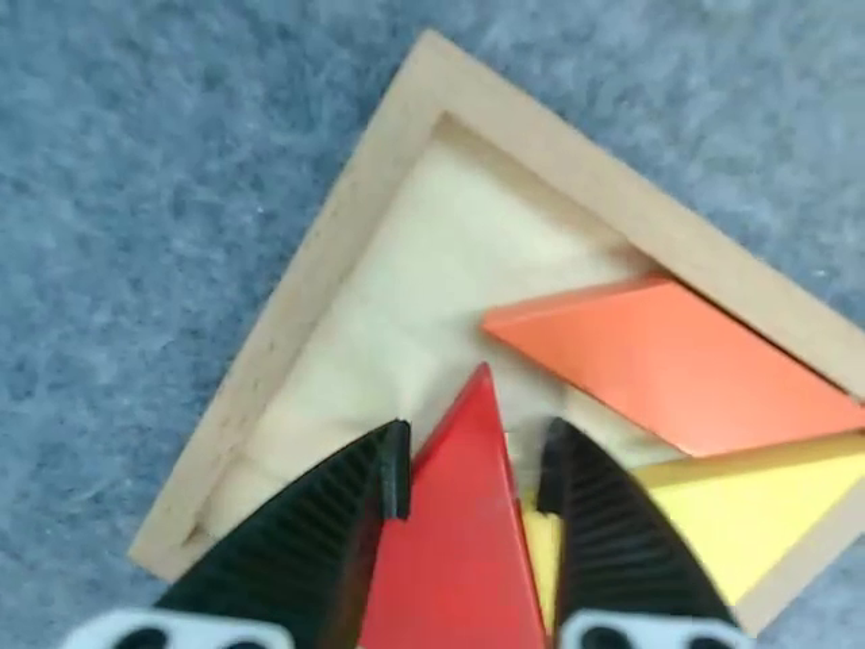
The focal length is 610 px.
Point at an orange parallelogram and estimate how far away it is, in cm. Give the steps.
Location: (662, 367)
Opposite edges: (640, 427), (713, 307)
Span in the image = √((713 − 640)² + (427 − 307)²) = 140 px
True span ≈ 2.8 cm
Distance from the camera = focal length × true span / span in the image = 610 × 2.8 / 140 = 12.2 cm
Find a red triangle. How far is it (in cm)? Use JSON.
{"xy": [453, 542], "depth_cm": 13.4}
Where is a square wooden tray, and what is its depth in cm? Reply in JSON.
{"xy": [308, 315], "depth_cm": 12.7}
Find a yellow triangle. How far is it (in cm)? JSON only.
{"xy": [717, 502], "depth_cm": 13.0}
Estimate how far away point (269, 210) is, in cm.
12.5
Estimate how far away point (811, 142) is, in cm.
11.5
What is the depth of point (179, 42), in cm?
11.8
